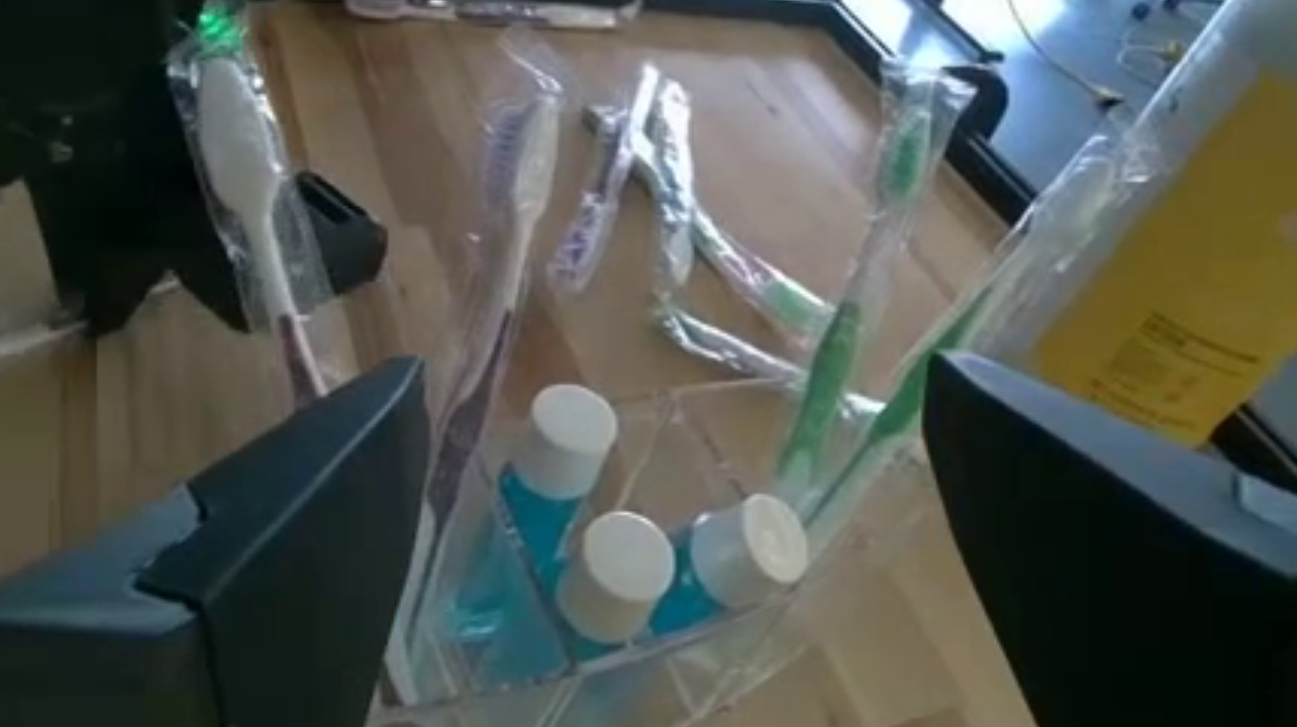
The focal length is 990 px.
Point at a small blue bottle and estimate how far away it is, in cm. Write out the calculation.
Location: (740, 549)
Endpoints: (702, 515), (739, 608)
Size in pixels = √((739 - 702)² + (608 - 515)²) = 100 px
Real size ≈ 2.4 cm
Distance from the camera = focal length · real size / size in pixels = 990 · 2.4 / 100 = 23.8 cm
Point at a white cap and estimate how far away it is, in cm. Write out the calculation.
Location: (619, 574)
Endpoints: (584, 638), (647, 520)
Size in pixels = √((647 - 584)² + (638 - 520)²) = 134 px
Real size ≈ 3.0 cm
Distance from the camera = focal length · real size / size in pixels = 990 · 3.0 / 134 = 22.2 cm
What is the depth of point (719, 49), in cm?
65.9
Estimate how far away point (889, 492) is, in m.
0.392
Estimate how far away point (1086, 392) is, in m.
0.432
